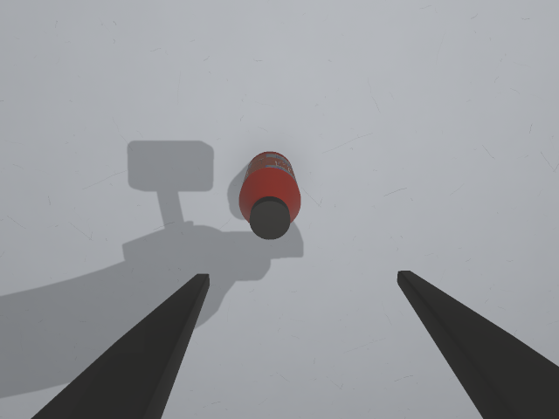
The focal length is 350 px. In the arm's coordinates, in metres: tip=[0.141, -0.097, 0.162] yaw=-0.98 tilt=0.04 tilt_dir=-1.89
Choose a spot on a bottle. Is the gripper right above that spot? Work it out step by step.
Bottle: pixel (269, 195)
Spot straight below the gripper: (289, 201)
Gap right in the picture ~ -0.016 m
Gap up in the picture ~ 0.007 m
Picture right, in the arm's axes = (cos(yaw), sin(yaw)) = (cos(-0.98), sin(-0.98)) = (0.557, -0.830)
Picture up, in the arm's axes = (-sin(yaw), cos(yaw)) = (0.830, 0.557)
Move = gap right * picture right + gap up * picture up = -0.016 * (0.557, -0.830) + 0.007 * (0.830, 0.557) = (-0.003, 0.017) m
Target = tip + move = (0.141, -0.097) + (-0.003, 0.017) = (0.138, -0.080) m
Distance to move = sqrt((-0.003)**2 + 0.017**2) = 0.017 m
Lined up (within 0.02 m)? 0.017 < 0.02, so yes
